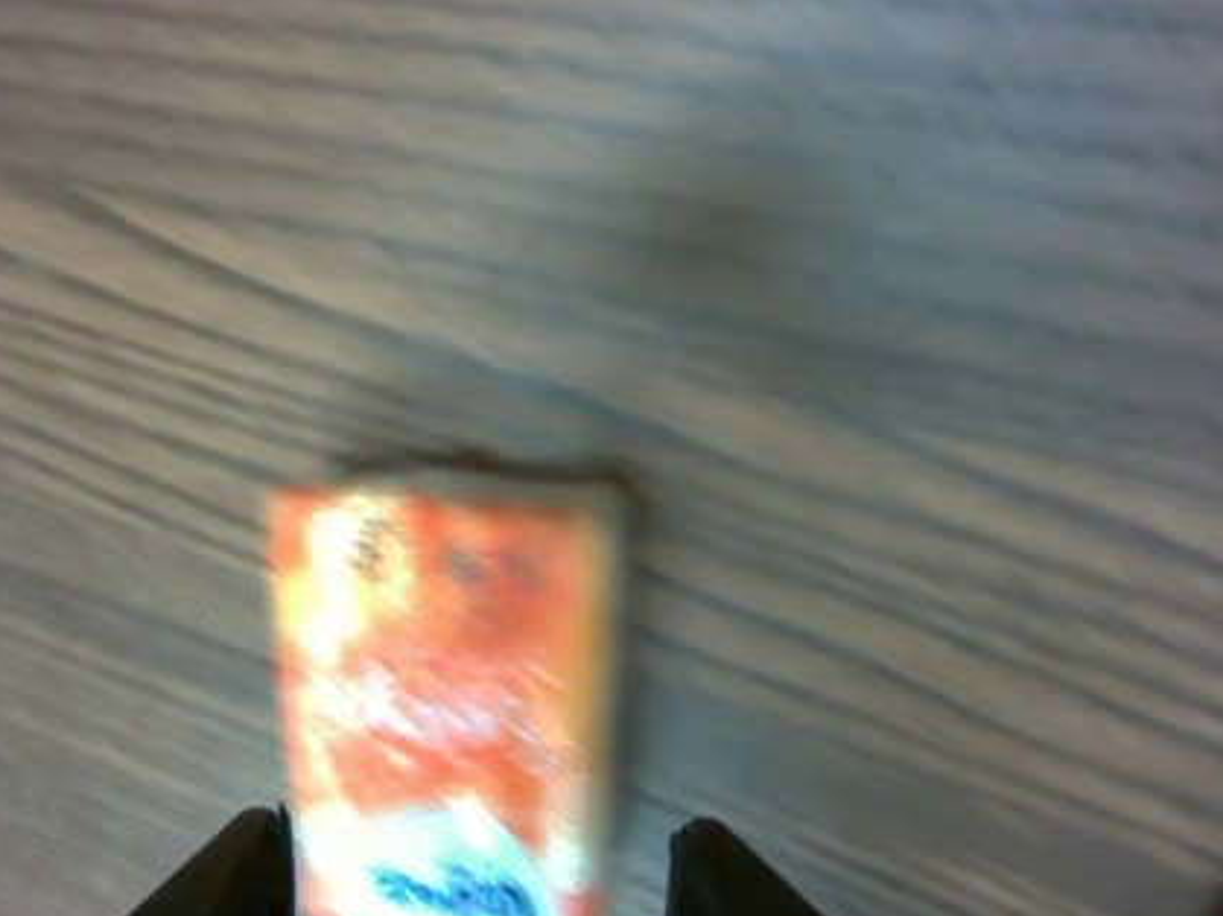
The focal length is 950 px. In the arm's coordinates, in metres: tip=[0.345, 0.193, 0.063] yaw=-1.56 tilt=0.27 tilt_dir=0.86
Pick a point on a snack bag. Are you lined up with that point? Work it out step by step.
Snack bag: pixel (445, 573)
Spot straight below the gripper: (553, 684)
Gap right in the picture: about -0.016 m
Gap up in the picture: about 0.015 m
Picture right, in the arm's axes = (cos(yaw), sin(yaw)) = (cos(-1.56), sin(-1.56)) = (0.011, -1.000)
Picture up, in the arm's axes = (-sin(yaw), cos(yaw)) = (1.000, 0.011)
Move = gap right * picture right + gap up * picture up = -0.016 * (0.011, -1.000) + 0.015 * (1.000, 0.011) = (0.015, 0.016) m
Goal = tip + move = (0.345, 0.193) + (0.015, 0.016) = (0.360, 0.209) m
Length of the move = sqrt(0.015^2 + 0.016^2) = 0.022 m
Lined up (within 0.02 m)? 0.022 >= 0.02, so no
